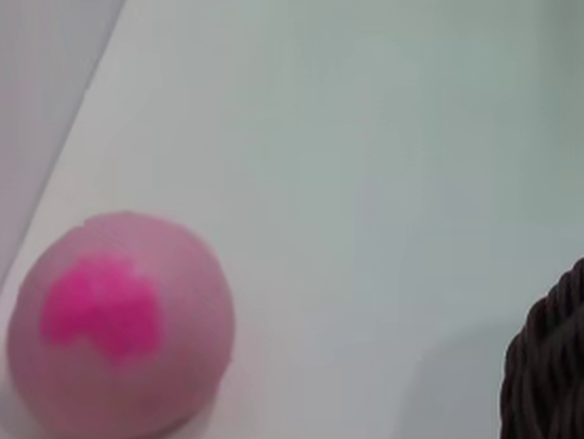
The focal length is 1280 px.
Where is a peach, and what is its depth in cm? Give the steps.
Location: (119, 326)
Edges: (9, 328), (232, 328)
Size in the image = 232 - 9 = 223 px
Real size ≈ 6.1 cm
Distance = focal length × real size / size in the image = 1280 × 6.1 / 223 = 35.0 cm
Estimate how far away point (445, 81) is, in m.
0.513
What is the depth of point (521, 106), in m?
0.503
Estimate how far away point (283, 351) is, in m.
0.417
